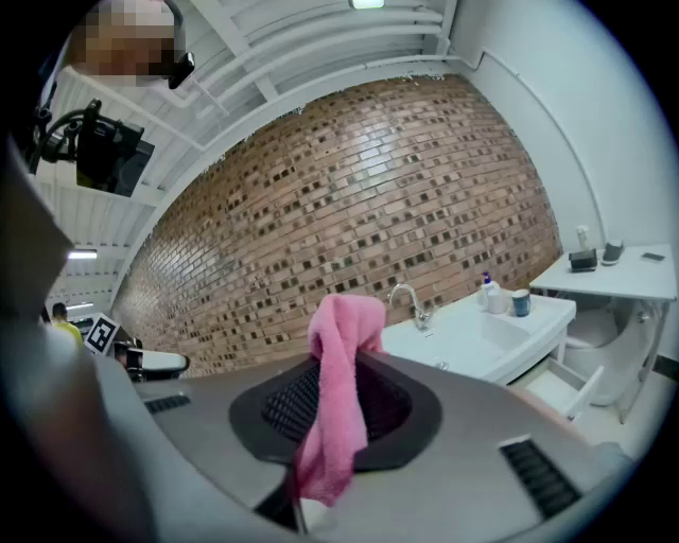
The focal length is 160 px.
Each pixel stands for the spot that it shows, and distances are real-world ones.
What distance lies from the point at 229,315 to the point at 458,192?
167.7cm

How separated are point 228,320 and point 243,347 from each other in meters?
0.219

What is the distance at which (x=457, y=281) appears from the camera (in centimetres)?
76.6

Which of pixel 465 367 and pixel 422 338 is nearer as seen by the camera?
pixel 465 367

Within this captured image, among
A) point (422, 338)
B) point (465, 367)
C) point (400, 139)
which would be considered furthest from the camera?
point (400, 139)

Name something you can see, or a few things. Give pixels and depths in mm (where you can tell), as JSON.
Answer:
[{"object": "cloth", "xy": [343, 392]}, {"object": "faucet", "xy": [423, 318], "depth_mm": 706}]

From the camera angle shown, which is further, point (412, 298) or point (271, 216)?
point (271, 216)

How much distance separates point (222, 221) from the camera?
3.221ft

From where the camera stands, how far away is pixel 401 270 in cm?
81.1

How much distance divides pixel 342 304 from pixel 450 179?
1059mm

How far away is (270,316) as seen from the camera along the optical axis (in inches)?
36.96

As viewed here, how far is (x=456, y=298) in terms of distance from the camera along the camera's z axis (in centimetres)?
76.9

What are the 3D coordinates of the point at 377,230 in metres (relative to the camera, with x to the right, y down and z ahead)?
(0.201, -0.206, 0.824)

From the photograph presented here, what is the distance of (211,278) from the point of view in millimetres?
1011

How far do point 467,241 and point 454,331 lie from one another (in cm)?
49.6

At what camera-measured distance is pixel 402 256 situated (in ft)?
2.651

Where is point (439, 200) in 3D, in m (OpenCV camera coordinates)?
(0.557, -0.381, 0.765)

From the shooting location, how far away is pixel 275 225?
914 millimetres
